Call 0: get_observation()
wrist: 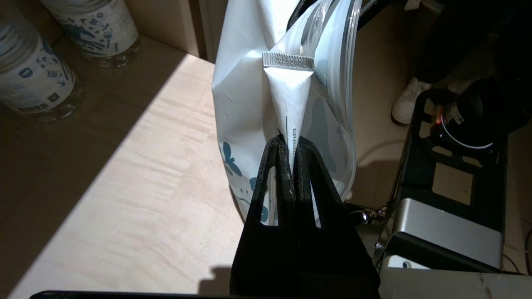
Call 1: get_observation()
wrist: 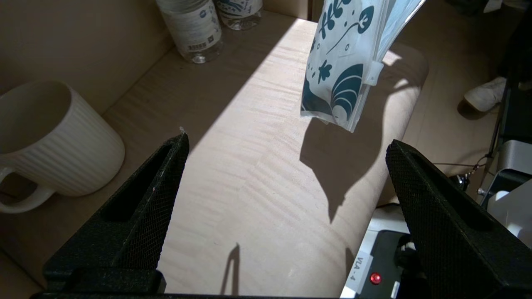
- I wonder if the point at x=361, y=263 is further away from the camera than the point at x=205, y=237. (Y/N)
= Y
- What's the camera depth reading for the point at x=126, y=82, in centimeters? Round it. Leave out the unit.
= 38
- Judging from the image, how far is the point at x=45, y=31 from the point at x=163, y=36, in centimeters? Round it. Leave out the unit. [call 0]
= 13
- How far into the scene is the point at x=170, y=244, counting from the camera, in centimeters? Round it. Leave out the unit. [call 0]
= 25
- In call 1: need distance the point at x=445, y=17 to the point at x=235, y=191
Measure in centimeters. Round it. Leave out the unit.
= 178
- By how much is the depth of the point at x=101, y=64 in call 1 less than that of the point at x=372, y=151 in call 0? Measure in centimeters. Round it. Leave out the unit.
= 82
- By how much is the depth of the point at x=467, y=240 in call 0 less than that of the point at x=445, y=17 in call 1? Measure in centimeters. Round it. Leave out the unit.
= 113
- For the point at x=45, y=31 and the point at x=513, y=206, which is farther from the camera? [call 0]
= point at x=513, y=206
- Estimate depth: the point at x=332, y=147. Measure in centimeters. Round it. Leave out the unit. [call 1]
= 30
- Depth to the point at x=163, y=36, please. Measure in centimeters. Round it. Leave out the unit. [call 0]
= 33
